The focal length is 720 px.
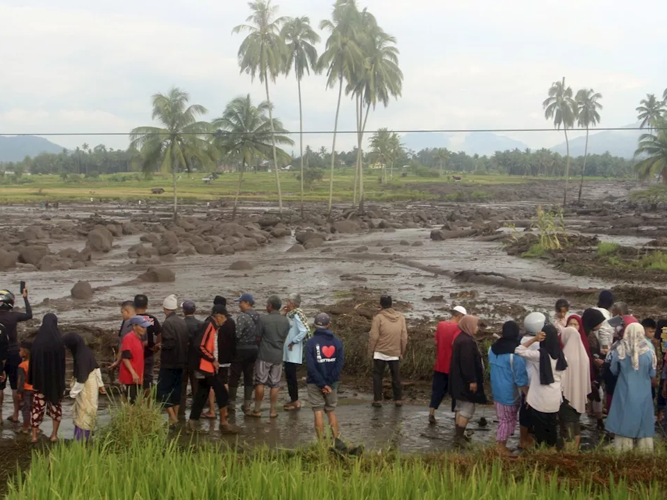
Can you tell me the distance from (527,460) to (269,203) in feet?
216

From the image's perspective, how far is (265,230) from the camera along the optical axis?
133 ft

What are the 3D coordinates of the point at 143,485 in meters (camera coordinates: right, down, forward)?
(-1.38, 1.71, 5.24)

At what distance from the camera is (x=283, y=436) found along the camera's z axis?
27.5 ft

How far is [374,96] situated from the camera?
165 feet

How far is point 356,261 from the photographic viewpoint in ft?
90.0

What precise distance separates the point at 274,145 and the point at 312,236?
43.7 ft

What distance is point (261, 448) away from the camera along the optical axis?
22.0 feet

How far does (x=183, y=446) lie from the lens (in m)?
7.76

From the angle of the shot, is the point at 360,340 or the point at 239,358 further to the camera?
the point at 360,340

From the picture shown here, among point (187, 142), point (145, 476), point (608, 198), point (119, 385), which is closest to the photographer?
point (145, 476)

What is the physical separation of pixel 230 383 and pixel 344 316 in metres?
5.74

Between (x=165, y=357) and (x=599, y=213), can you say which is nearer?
(x=165, y=357)

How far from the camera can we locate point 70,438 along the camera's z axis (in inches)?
324

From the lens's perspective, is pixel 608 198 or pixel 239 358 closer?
pixel 239 358

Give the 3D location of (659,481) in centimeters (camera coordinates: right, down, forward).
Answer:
(260, 184, 569)

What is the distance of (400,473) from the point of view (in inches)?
208

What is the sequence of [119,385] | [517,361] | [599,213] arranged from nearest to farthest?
1. [517,361]
2. [119,385]
3. [599,213]

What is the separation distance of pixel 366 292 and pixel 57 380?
481 inches

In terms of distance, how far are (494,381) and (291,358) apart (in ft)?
9.22

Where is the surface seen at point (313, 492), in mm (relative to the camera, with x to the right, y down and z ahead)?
(-139, 1704, 5058)

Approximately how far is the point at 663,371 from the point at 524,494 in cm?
370

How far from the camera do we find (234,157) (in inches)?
1988
